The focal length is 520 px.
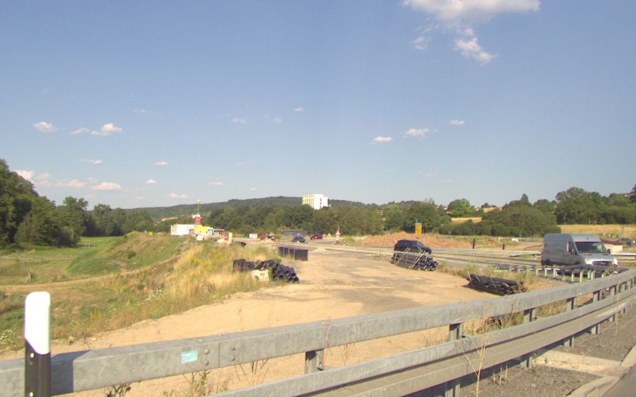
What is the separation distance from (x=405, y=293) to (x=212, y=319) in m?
13.8

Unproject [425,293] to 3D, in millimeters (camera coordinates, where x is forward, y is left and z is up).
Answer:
(25619, -5180, -4456)

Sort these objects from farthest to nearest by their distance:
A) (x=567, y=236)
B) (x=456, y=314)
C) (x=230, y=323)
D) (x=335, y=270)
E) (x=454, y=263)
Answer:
(x=454, y=263), (x=335, y=270), (x=567, y=236), (x=456, y=314), (x=230, y=323)

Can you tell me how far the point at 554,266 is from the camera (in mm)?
32194

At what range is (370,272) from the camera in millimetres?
38903

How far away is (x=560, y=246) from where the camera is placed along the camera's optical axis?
35616 mm

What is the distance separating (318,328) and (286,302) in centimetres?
656

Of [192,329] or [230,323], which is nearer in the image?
[192,329]

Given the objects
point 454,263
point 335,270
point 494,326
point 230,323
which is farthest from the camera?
point 454,263

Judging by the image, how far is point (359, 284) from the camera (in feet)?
106

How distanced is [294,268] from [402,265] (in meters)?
12.4

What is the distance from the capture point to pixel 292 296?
2211 centimetres

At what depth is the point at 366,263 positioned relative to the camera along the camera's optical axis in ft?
150

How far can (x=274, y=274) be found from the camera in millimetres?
32623

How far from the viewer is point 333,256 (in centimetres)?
5391

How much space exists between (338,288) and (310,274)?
8.29 meters

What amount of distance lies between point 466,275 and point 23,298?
5143 centimetres

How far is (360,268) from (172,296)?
22476 mm

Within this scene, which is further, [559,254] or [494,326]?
[559,254]

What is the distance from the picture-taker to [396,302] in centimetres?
2051

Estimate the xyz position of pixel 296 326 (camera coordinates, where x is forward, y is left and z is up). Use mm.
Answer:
(13289, 567, -3177)

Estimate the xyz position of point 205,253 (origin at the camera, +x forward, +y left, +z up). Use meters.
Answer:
(74.84, 16.41, -7.76)

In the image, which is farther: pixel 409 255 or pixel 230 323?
pixel 409 255
